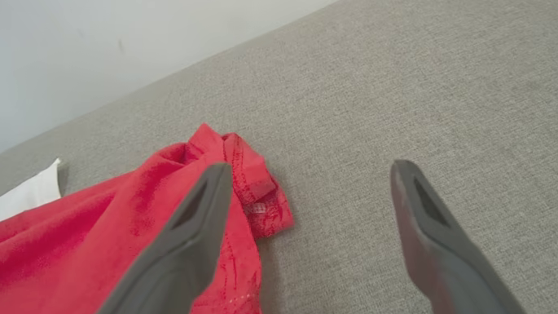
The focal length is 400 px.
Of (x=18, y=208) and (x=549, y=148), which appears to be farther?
(x=18, y=208)

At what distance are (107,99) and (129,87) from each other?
0.124 feet

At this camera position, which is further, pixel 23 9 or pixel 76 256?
pixel 23 9

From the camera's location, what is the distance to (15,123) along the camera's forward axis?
2.055 ft

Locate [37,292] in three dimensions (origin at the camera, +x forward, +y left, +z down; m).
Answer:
(0.259, 0.148, 0.084)

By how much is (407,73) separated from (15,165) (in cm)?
36.9

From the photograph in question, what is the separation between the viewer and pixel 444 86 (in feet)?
0.837

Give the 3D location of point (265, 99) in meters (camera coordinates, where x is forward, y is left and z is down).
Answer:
(0.318, 0.010, -0.046)

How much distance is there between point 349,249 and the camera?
0.201m

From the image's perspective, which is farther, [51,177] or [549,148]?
[51,177]

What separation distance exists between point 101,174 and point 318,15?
254 mm

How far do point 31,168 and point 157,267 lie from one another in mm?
364

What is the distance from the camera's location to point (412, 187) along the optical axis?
95 mm

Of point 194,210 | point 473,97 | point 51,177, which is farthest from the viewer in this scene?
point 51,177

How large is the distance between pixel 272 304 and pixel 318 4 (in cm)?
47.3

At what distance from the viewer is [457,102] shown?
0.794 ft

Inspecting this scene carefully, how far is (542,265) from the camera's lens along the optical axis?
163mm

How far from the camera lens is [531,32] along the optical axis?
0.869ft

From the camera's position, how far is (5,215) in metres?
0.328

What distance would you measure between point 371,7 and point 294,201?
0.233 m

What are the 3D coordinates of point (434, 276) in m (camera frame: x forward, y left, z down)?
(0.075, -0.031, 0.024)

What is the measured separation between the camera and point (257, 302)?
0.651 feet

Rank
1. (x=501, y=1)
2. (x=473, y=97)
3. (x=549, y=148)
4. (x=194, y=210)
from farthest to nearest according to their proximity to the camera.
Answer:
(x=501, y=1) → (x=473, y=97) → (x=549, y=148) → (x=194, y=210)
